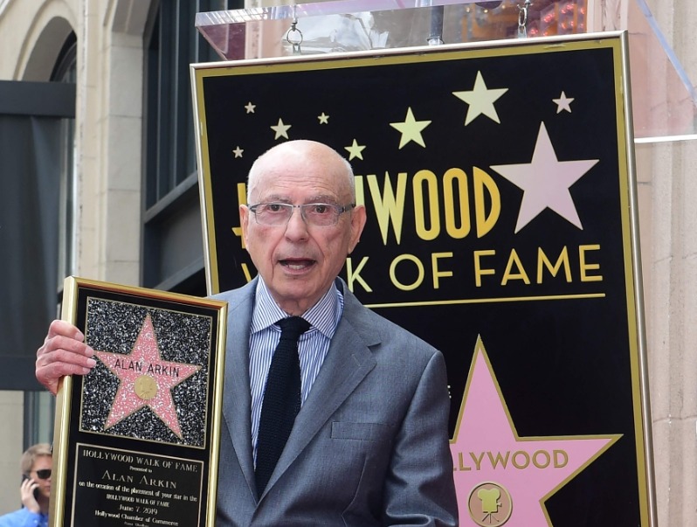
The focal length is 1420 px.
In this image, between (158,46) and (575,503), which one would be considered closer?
(575,503)

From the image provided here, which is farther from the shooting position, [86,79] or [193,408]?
[86,79]

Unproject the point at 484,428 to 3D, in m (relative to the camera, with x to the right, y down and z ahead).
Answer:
(0.50, 0.61, 5.27)

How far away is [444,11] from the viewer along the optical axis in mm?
5363

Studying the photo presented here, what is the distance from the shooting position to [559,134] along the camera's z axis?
205 inches

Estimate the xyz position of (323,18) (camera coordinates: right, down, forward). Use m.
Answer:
(-0.10, -0.94, 5.46)

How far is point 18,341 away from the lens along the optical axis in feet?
47.5

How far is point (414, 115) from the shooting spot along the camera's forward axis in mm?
5344

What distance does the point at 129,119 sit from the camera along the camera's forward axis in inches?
635

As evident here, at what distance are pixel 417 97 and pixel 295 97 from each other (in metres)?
0.48

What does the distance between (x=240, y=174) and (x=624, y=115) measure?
1.48 meters

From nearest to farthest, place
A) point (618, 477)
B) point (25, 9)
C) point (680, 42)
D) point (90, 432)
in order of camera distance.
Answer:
point (90, 432), point (618, 477), point (680, 42), point (25, 9)

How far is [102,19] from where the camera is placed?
54.7 feet

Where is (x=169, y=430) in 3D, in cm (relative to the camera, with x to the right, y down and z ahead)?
(-49, 46, 387)

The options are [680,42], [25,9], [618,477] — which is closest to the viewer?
[618,477]

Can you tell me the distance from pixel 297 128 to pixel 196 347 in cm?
174

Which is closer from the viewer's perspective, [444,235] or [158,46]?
[444,235]

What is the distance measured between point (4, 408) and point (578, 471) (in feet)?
57.5

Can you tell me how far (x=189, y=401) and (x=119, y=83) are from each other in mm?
12802

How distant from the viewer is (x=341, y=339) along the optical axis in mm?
4039

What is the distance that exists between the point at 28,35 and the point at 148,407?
17.7 metres

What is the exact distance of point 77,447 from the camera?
3730mm

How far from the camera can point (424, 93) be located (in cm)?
534
